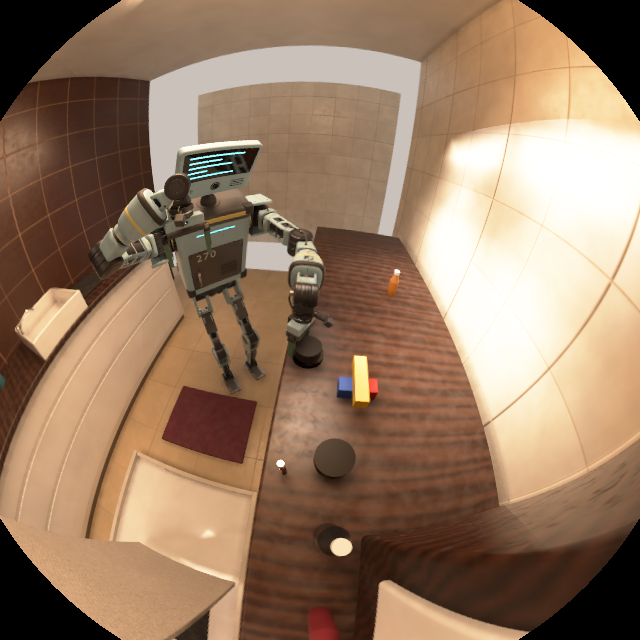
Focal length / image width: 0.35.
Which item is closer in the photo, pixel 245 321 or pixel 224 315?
pixel 245 321

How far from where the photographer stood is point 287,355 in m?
0.777

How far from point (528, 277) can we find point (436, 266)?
0.707m

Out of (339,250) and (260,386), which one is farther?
(260,386)

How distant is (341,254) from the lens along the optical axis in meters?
1.407

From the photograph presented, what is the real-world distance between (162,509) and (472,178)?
2473 mm

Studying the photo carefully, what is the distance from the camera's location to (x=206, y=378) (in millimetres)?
1630

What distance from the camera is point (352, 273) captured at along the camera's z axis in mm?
1234

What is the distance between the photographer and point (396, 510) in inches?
16.19

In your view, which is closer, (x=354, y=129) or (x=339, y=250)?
(x=339, y=250)

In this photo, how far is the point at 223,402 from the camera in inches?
58.22

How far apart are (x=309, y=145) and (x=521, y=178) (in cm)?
297.8

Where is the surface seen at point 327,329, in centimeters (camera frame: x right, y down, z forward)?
(2.9, 3.7, 88.9)

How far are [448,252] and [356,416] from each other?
957 millimetres

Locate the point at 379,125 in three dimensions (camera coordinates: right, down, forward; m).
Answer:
(0.818, -2.672, 2.234)

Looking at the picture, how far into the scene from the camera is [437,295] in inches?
45.36

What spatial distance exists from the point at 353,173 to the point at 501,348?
3.092 meters

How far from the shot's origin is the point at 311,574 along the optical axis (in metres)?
0.280

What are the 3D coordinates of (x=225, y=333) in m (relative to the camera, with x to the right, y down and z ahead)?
(-0.892, 0.127, 2.014)

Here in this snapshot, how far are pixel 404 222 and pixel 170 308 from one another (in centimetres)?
228.0

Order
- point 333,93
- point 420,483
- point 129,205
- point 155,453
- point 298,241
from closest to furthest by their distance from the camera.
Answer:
point 129,205 < point 420,483 < point 298,241 < point 155,453 < point 333,93

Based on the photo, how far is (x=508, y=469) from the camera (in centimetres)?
42.4

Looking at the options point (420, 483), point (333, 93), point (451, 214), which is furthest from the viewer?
point (333, 93)
